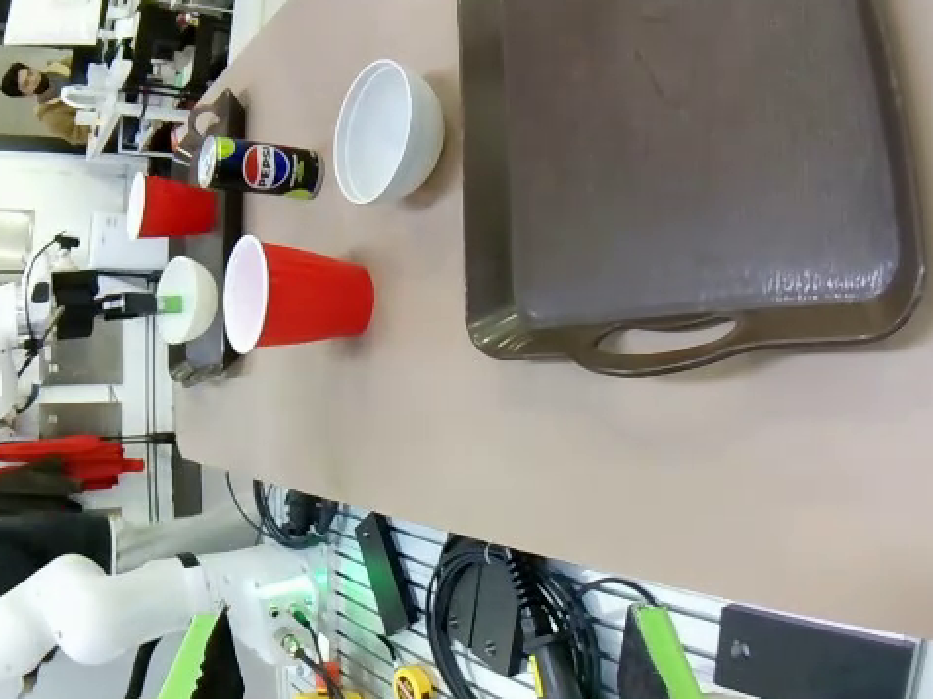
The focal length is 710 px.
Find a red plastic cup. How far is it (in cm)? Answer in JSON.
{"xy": [285, 294], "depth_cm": 54.4}
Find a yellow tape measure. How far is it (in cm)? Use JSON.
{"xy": [412, 684], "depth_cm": 80.7}
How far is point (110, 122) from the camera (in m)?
2.587
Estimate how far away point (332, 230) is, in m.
0.663
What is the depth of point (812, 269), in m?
0.277
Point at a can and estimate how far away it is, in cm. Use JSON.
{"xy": [234, 165], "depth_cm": 62.5}
